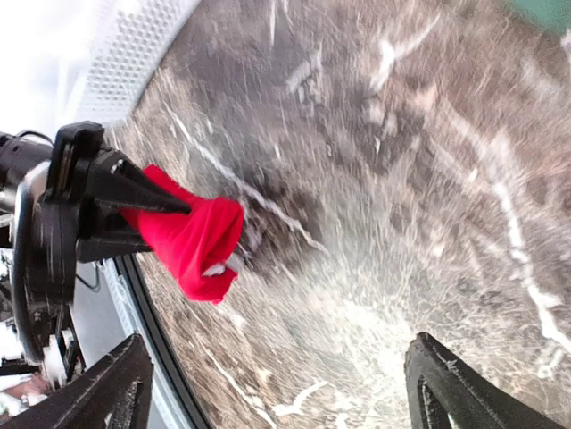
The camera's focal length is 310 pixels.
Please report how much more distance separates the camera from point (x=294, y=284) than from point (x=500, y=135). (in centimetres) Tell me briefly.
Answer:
That's about 8.8 centimeters.
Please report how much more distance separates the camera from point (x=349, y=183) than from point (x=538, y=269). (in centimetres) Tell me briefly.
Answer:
That's about 7.6 centimeters.
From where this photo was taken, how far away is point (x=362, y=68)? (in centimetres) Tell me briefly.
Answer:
Roughly 18.9 centimeters.
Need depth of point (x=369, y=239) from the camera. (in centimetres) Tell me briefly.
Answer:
Its depth is about 18.6 centimeters.
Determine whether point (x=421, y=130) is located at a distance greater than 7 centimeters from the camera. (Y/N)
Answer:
Y
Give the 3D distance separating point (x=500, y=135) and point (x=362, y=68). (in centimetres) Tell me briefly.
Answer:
I'd say 10.2 centimeters.
